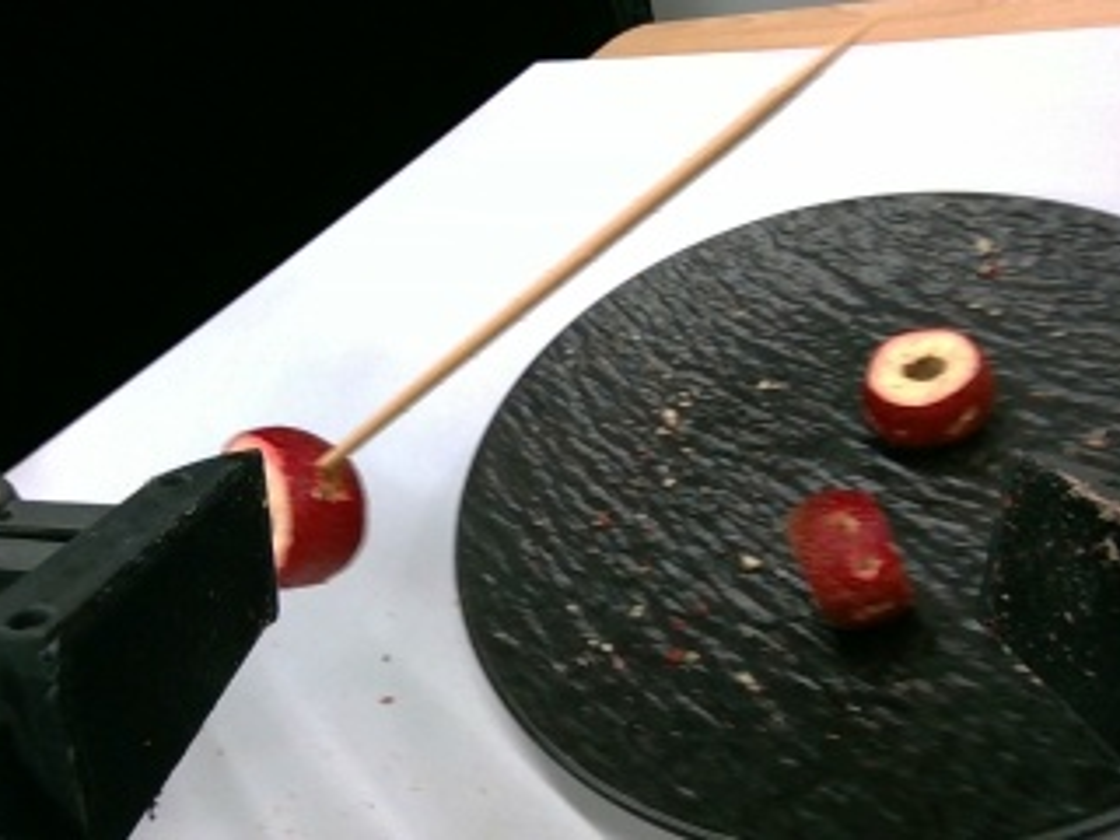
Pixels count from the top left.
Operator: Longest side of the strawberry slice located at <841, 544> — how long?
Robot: About 30 mm.
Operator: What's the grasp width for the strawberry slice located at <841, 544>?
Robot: About 18 mm.
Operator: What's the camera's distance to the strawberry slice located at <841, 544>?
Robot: About 157 mm.
